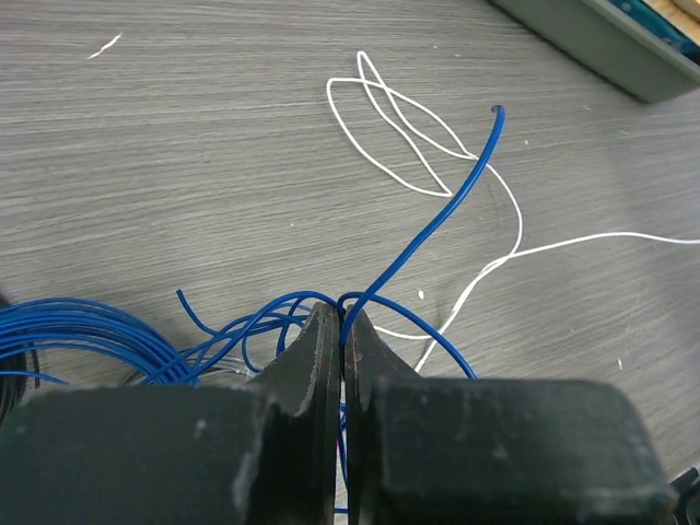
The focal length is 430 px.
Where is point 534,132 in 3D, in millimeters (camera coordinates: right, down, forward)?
(155, -112, 362)

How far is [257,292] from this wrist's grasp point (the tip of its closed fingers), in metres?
0.107

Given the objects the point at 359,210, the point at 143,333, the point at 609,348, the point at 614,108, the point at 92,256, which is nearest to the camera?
the point at 143,333

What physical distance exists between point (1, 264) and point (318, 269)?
158mm

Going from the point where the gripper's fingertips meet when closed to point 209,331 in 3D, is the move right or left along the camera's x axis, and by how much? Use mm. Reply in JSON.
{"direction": "left", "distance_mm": 72}

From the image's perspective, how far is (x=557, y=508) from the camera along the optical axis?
2.9cm

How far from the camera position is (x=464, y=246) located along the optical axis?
1.005ft

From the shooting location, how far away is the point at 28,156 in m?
0.216

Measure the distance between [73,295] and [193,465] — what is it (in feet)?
0.716

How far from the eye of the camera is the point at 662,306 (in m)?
0.373

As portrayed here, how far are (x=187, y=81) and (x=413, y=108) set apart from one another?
0.158m

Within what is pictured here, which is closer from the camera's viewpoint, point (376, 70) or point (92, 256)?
point (92, 256)

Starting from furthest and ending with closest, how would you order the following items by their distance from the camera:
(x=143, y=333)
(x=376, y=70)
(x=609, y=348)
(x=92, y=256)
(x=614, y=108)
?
(x=614, y=108) > (x=609, y=348) > (x=376, y=70) > (x=92, y=256) > (x=143, y=333)

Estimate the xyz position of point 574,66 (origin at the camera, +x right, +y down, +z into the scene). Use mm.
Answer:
(213, -189, 404)

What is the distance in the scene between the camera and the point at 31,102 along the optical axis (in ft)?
0.727

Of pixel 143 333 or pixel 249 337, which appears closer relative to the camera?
pixel 143 333

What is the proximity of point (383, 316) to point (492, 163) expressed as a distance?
159 millimetres

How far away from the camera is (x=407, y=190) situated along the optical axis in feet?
0.980

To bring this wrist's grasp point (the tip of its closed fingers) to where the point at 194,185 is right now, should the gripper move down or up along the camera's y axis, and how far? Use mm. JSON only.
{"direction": "up", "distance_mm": 63}

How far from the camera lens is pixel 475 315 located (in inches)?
11.66

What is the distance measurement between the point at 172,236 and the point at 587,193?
336 mm

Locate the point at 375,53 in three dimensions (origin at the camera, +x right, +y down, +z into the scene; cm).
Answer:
(1.8, -15.7, 31.7)

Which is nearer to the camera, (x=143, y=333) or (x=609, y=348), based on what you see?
(x=143, y=333)

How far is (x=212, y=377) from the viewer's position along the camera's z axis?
0.218 metres

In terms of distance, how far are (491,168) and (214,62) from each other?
21.2 centimetres

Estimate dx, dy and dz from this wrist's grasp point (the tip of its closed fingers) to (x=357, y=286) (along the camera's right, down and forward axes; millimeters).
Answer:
(7, -5, 118)

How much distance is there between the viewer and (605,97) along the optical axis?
412 millimetres
